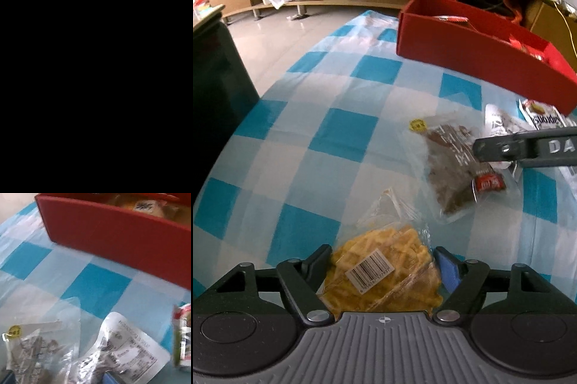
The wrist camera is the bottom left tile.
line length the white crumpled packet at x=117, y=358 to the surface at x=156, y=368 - 3.2 cm
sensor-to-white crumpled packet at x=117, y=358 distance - 16.4 cm
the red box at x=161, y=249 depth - 19.8 cm
